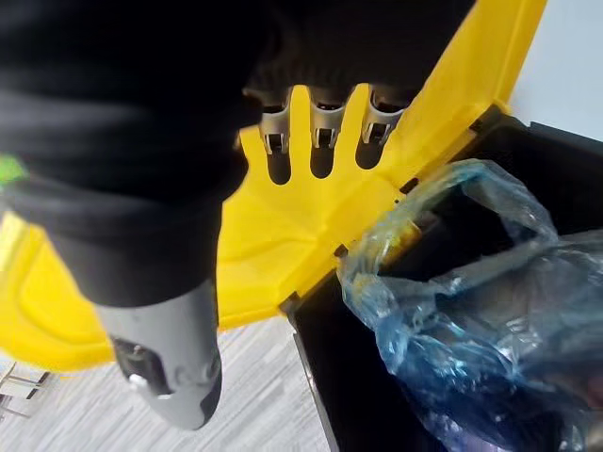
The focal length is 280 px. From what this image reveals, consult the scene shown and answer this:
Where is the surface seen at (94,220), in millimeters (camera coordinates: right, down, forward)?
(-29, -2, 42)

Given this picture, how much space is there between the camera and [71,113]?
0.033 meters

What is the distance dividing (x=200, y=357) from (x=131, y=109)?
5.7 cm

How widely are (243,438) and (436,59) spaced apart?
3.385ft

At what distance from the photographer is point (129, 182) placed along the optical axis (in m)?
0.041

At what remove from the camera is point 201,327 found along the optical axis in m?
0.065

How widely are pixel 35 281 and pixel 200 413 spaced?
141mm

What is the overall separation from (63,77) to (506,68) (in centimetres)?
27.5

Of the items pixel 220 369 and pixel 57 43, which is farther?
pixel 220 369

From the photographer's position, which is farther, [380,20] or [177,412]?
[177,412]

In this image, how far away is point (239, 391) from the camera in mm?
971

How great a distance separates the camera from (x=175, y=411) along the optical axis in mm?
79

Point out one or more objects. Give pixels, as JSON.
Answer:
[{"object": "blue bag", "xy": [470, 283]}]

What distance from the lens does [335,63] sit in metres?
0.054

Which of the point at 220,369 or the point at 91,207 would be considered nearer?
the point at 91,207

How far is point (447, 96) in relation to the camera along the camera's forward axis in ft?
0.658

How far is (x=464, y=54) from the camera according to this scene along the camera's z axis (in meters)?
0.182

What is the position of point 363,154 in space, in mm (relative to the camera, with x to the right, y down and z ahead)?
(37, -44, 152)
